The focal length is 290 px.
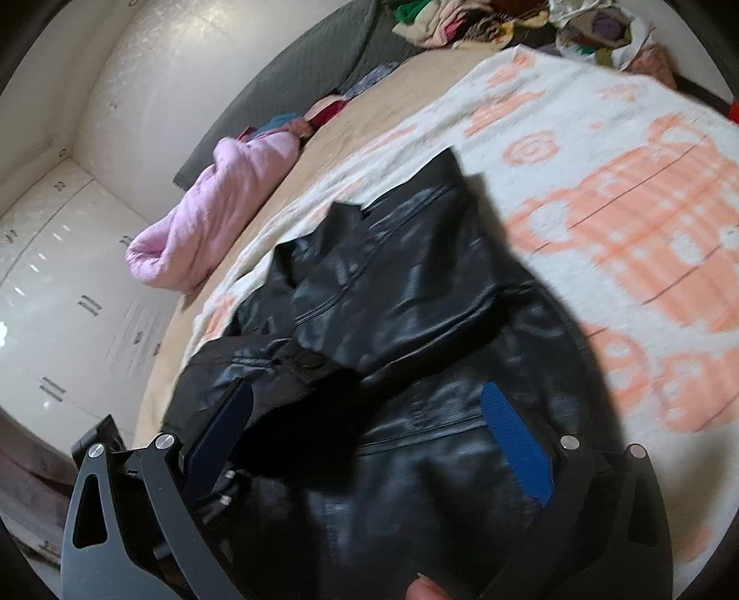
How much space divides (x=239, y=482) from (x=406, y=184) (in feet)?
0.986

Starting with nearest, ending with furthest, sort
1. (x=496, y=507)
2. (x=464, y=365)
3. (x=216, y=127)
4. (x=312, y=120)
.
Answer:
(x=496, y=507) → (x=464, y=365) → (x=312, y=120) → (x=216, y=127)

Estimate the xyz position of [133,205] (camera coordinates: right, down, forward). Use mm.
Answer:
(-2497, -1054, 2109)

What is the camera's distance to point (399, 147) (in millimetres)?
425

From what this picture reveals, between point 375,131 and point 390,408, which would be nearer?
point 390,408

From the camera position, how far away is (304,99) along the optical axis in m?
1.513

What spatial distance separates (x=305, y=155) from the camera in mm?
1079

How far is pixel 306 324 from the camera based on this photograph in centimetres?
26.7

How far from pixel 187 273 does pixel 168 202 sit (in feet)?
6.131

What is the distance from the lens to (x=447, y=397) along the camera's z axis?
16.0 cm

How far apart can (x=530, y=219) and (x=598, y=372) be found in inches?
5.31

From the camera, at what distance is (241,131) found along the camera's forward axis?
64.86 inches

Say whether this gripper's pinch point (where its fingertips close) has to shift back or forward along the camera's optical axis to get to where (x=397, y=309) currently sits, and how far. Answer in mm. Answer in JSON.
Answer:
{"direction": "forward", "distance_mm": 55}

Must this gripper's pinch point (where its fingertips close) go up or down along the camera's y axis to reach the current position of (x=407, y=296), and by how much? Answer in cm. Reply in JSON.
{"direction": "up", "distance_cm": 4.2}

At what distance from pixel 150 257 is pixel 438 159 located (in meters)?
1.257

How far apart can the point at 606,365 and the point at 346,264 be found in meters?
0.229

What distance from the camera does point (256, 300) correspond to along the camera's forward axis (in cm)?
44.0

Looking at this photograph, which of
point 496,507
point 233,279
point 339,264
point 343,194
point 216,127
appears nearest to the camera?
point 496,507

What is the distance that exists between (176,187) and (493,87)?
2.748 m

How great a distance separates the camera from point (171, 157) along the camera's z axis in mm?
1839

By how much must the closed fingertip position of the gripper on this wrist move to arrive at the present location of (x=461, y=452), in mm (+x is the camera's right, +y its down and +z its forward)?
(51, 45, 6)

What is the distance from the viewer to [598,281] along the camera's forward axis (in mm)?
132

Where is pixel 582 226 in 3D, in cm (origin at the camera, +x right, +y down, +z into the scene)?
(15.5, -5.6, 15.6)

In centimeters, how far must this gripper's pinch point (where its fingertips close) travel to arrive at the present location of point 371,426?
7.0

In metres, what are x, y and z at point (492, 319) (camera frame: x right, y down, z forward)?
(0.075, 0.009, 0.158)

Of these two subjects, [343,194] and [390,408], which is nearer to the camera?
[390,408]

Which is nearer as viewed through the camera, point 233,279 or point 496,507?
point 496,507
